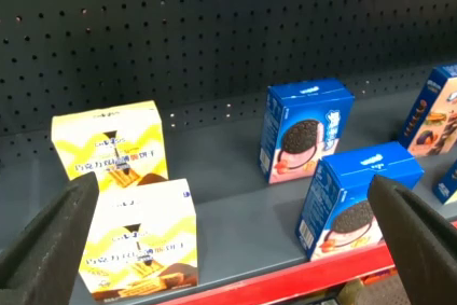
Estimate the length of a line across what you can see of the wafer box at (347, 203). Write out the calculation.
Actual size ≈ 16.8 cm
Edges: (311, 259), (387, 143)
Size in pixels = √((387 − 311)² + (259 − 143)²) = 139 px
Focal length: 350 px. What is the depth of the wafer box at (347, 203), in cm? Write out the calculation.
Distance from the camera = focal length × actual size / size in pixels = 350 × 16.8 / 139 = 42.3 cm
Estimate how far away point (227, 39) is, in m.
0.558
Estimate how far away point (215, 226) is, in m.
0.501
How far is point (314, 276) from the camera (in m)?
0.465
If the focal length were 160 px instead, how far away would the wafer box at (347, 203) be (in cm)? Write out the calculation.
Distance from the camera = focal length × actual size / size in pixels = 160 × 16.8 / 139 = 19.3 cm
